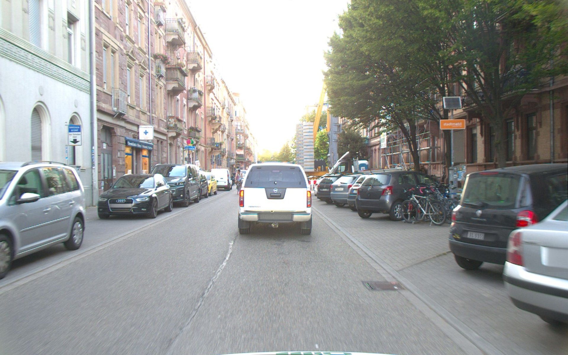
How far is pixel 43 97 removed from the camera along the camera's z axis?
16.4m

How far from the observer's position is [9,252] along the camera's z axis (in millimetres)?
6908

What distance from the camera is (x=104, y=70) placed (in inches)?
869

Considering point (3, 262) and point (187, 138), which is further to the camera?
point (187, 138)

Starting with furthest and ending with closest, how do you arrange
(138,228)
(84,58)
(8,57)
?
(84,58), (8,57), (138,228)

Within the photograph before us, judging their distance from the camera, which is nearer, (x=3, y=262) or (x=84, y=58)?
(x=3, y=262)

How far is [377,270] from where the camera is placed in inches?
307

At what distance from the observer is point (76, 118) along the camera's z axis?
768 inches

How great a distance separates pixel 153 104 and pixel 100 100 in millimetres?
9820

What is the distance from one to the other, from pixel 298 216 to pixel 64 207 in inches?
193

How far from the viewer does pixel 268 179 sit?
41.4 ft

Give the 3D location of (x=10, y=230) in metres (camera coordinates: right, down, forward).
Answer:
(-4.13, 0.79, 7.11)

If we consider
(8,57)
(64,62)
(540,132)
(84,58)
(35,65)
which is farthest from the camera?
(540,132)

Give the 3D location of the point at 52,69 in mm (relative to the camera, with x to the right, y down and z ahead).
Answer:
(-8461, -3587, 17126)

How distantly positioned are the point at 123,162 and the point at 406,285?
20.5 m

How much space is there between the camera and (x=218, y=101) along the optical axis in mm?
71074

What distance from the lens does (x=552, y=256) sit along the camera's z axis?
13.2 feet

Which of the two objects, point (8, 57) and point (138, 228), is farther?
point (8, 57)

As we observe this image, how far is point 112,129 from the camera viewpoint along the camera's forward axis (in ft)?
77.4

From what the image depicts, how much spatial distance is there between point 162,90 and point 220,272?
1132 inches

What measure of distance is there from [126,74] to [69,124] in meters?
9.09

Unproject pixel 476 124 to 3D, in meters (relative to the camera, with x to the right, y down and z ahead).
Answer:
(11.19, -2.87, 28.43)

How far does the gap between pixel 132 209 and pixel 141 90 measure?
16301 mm
